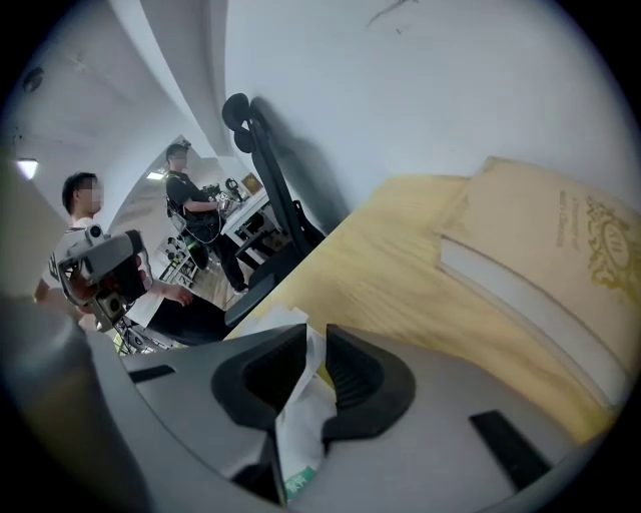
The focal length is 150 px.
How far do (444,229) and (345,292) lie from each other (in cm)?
12.3

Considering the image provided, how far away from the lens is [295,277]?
25.3 cm

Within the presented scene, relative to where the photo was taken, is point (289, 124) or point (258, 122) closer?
point (289, 124)

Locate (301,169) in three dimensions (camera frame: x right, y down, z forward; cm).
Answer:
(-7.7, -35.0, 58.7)

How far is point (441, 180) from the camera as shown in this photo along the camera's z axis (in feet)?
0.62

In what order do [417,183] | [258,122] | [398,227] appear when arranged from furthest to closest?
1. [258,122]
2. [417,183]
3. [398,227]

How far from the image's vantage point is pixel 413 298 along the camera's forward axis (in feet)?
0.42

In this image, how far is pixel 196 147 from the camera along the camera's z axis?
4.812 feet

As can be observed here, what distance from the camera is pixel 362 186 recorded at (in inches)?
15.55

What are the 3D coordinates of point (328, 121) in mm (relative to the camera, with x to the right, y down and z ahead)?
(18, -306, 288)

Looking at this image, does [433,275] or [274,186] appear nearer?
[433,275]

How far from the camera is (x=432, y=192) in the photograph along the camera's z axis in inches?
7.39

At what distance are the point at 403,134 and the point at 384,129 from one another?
1.48 inches

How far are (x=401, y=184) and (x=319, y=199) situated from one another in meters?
0.48

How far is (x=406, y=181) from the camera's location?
24.2 centimetres

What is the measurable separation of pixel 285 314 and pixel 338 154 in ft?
1.30

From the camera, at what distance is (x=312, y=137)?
14.76 inches
